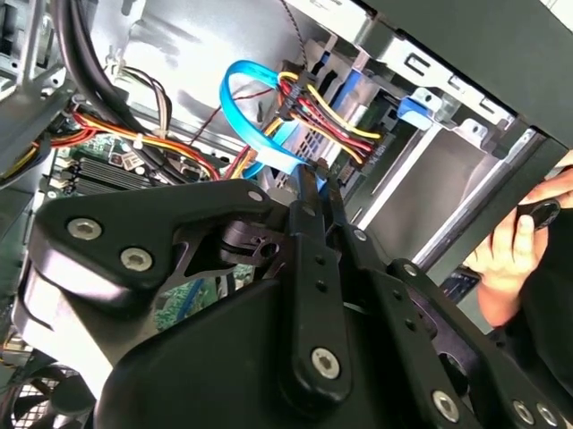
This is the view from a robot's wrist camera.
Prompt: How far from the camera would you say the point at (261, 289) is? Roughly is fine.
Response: I'd estimate 9 cm.

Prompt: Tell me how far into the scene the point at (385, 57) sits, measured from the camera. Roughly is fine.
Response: Approximately 14 cm.

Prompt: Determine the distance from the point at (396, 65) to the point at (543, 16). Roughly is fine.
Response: Straight line: 6 cm.

